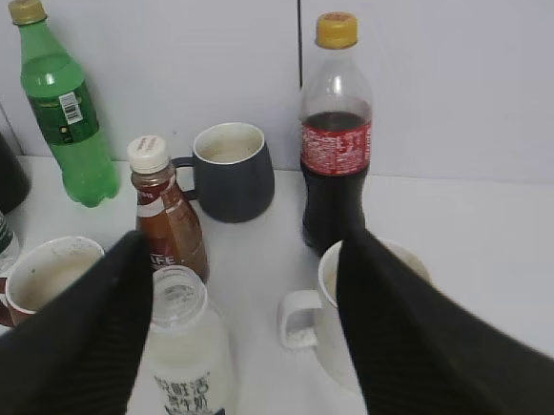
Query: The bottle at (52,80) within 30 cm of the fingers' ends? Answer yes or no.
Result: no
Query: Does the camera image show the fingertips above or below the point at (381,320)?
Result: above
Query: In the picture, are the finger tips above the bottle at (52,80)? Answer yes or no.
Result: no
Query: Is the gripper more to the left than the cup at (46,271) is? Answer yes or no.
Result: no
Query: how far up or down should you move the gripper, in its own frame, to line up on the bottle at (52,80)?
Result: down: 3.8 cm
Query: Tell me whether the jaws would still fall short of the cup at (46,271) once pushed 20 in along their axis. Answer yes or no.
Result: no
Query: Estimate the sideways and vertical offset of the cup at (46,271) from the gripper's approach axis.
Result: left: 16.6 cm; down: 17.1 cm
